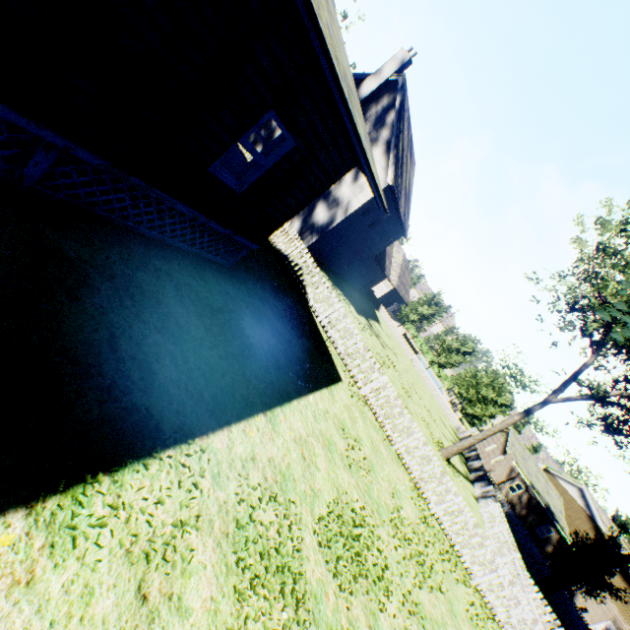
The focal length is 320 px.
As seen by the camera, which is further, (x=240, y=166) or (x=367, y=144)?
(x=240, y=166)

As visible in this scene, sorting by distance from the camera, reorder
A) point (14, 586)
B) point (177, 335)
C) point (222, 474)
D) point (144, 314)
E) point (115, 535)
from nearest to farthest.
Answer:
point (14, 586)
point (115, 535)
point (222, 474)
point (144, 314)
point (177, 335)

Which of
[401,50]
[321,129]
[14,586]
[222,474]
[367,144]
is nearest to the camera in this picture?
[14,586]

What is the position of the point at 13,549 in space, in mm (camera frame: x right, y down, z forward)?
(-2402, 1869, 2508)

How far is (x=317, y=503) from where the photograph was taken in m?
6.21

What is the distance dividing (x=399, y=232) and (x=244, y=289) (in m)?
22.2

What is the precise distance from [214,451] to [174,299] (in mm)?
2996

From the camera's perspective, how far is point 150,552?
10.5 feet

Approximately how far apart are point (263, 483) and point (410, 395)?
20497mm

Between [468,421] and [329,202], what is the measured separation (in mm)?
58797

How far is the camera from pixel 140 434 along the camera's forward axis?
3959 mm

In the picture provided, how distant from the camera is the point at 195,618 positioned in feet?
10.8

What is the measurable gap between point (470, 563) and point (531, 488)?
110ft

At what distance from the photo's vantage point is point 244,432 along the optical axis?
5.62 meters

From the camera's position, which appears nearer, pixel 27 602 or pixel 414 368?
pixel 27 602

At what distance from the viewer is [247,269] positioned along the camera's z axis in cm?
1044

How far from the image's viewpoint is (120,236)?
589cm

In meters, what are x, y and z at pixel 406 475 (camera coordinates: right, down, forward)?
(3.40, 6.01, 11.77)

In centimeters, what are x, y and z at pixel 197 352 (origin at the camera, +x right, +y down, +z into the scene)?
(-217, 70, 580)

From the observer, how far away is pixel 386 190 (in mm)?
20453

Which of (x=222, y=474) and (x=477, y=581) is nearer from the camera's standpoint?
(x=222, y=474)

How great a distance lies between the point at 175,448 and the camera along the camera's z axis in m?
4.27

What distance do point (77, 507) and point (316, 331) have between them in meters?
10.2
